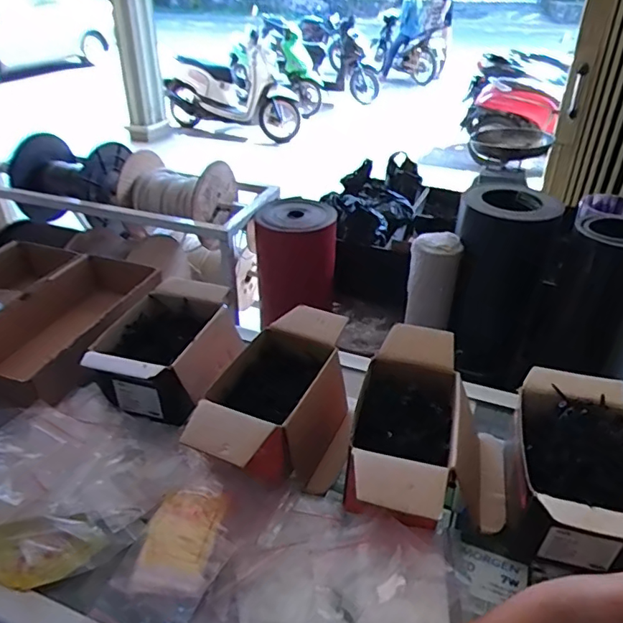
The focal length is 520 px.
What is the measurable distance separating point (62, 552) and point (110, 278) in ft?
1.325

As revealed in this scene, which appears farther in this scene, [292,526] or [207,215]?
[207,215]

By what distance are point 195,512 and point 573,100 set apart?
209.9 centimetres

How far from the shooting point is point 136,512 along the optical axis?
0.432 metres

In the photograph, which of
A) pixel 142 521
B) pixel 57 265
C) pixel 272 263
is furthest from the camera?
pixel 272 263

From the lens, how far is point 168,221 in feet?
4.931

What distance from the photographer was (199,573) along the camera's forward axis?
1.286 feet

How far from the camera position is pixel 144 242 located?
1564mm

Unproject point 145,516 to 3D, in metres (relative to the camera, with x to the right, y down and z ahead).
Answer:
(-0.138, 0.170, 0.431)

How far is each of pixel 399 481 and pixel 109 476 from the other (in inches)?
10.43

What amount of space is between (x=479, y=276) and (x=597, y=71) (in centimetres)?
113.6

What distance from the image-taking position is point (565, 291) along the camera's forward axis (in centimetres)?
120.2

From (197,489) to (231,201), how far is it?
4.395ft

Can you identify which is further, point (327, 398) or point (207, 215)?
point (207, 215)

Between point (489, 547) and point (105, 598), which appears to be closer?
point (105, 598)

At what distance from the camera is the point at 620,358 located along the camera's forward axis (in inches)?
48.57

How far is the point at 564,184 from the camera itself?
2.136m

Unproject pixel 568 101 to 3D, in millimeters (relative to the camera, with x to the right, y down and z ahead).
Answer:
(973, -794, 1967)

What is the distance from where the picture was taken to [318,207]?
154.2cm

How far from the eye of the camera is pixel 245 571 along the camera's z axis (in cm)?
39.9

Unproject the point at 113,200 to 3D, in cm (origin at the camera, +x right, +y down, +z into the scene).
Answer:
(-60.9, -34.2, 160.2)

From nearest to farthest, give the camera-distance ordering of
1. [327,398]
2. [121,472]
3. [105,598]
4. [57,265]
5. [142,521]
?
[105,598] < [142,521] < [121,472] < [327,398] < [57,265]

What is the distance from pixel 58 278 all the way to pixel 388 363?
46.4 cm
